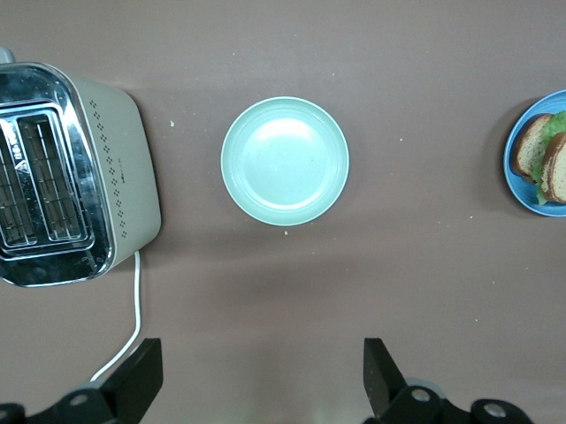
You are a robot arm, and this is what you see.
**Question:** Depth order question: does the blue plate at pixel 529,200 come after the toaster at pixel 63,172 going away from the camera?
**Answer:** Yep.

**Question:** What's the camera depth reading for the pale green plate at pixel 285,161?
**Answer:** It's about 545mm away.

**Question:** Nearer to camera: the surface at 271,276, or the surface at 133,123?
**Answer:** the surface at 133,123

**Question:** Compared with the surface at 85,257, is the sandwich at pixel 547,163 closer to the camera?
**Answer:** Nope.

